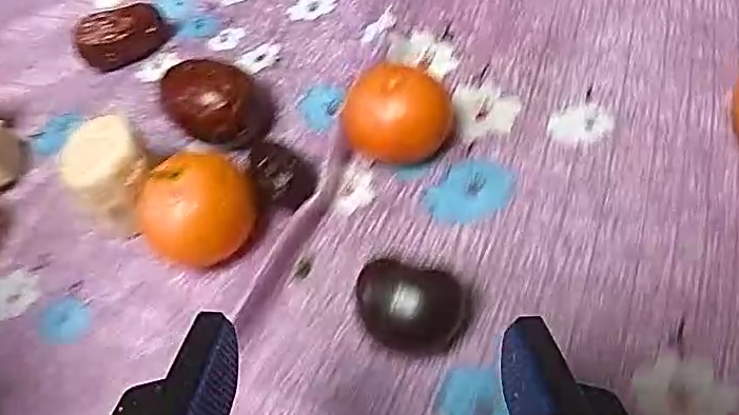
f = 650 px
Query: For this image, determine the depth of the dark fruit near [407, 307]. Roughly is fine. Write numbers in words.
Result: fifteen centimetres
Query: Check whether the width of the dark fruit near [407, 307] is under 4 centimetres.
Result: yes
